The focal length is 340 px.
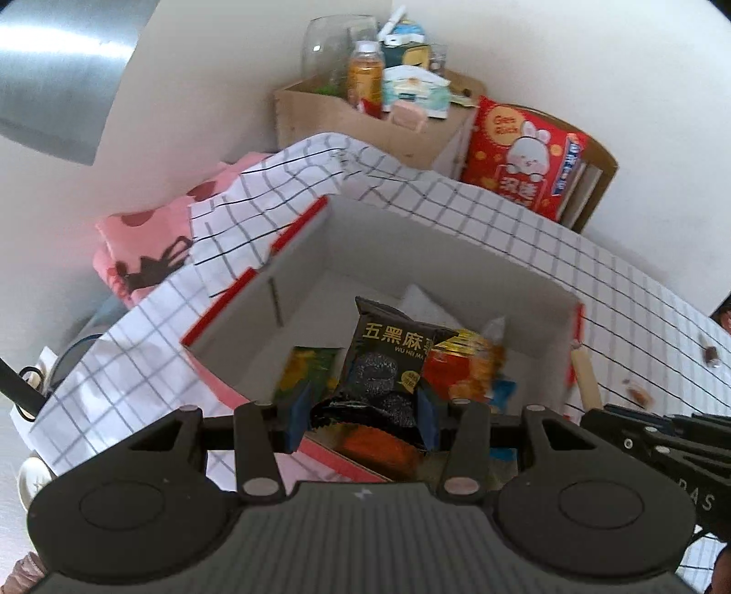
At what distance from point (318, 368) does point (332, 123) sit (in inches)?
18.94

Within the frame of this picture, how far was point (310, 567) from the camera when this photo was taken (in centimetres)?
4.0

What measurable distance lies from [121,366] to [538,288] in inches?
16.38

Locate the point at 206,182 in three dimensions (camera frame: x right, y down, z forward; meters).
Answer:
(-0.272, -0.214, 0.526)

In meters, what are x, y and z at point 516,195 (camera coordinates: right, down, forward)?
(0.465, -0.328, 0.917)

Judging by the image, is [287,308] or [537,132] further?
[537,132]

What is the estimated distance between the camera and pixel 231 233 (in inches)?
16.16

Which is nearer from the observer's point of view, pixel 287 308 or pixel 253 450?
pixel 253 450

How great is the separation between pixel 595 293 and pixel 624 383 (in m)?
0.15

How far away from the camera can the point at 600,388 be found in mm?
331

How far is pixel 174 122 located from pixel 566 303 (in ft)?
1.92

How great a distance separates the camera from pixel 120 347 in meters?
0.29

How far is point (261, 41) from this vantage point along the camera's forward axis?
47.8 centimetres

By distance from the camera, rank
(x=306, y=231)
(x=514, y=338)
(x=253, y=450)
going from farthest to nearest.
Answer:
(x=514, y=338) > (x=306, y=231) > (x=253, y=450)

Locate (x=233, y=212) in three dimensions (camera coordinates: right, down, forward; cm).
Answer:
(-17.9, -12.8, 43.9)

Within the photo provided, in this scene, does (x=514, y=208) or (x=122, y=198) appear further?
(x=514, y=208)

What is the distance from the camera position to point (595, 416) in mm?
141

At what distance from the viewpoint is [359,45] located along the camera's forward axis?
0.48m

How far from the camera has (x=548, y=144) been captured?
80.1 cm

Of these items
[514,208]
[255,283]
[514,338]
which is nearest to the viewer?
[255,283]

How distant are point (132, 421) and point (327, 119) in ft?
1.89

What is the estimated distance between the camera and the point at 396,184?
1.689 feet

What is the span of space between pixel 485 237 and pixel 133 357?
0.48 m
